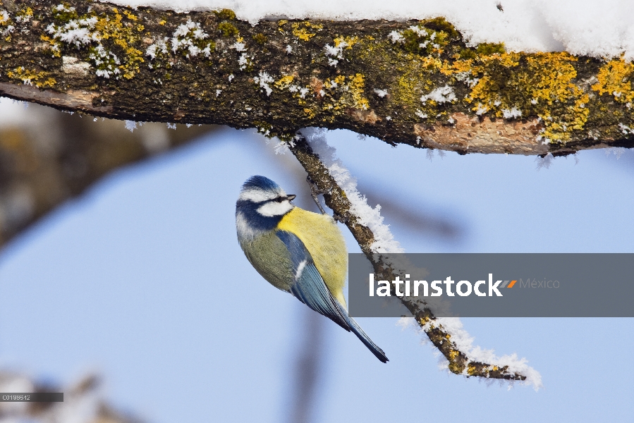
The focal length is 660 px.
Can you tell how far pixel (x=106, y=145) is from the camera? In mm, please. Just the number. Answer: 352
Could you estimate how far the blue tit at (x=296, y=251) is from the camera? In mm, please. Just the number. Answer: 315
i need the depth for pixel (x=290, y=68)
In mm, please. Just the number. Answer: 208
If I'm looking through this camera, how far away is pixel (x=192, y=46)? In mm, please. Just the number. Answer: 206
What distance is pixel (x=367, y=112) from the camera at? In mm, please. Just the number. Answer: 211
